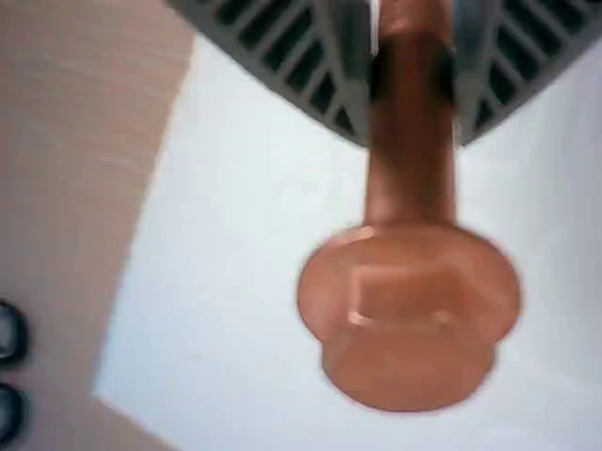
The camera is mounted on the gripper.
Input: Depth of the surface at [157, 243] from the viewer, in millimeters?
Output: 304 mm
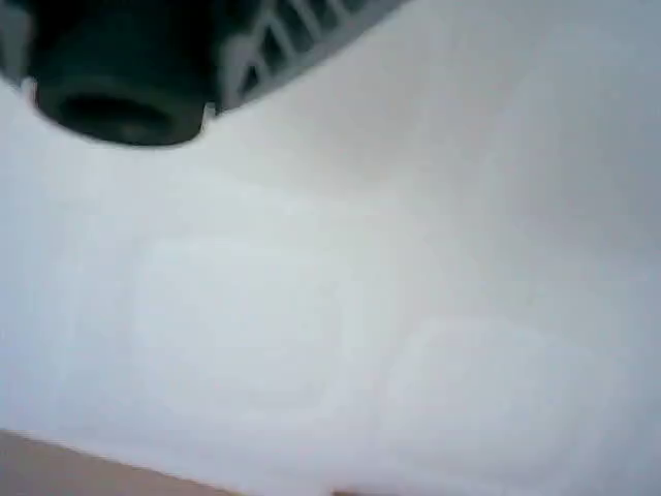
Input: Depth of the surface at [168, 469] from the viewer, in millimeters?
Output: 179 mm
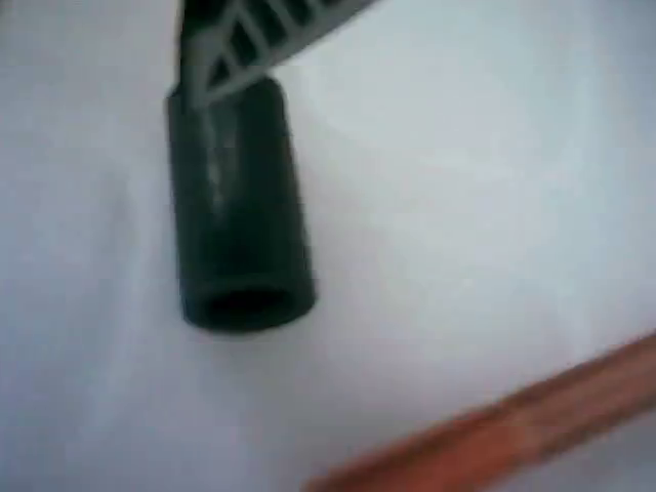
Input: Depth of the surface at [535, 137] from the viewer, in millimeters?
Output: 147 mm
